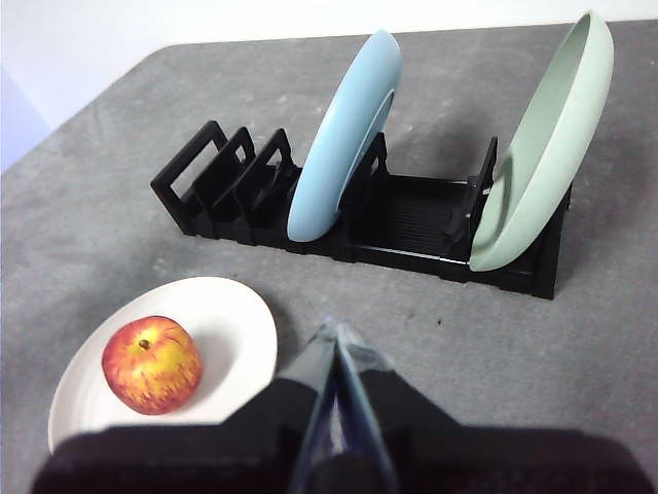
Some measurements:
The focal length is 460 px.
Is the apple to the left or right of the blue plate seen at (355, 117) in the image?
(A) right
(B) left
(B) left
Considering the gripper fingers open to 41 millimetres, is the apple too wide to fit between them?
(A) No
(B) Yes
(B) Yes
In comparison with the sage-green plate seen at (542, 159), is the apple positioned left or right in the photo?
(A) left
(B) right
(A) left
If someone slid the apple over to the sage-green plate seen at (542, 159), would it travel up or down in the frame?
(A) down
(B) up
(B) up
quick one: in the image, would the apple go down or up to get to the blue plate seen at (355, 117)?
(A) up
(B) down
(A) up
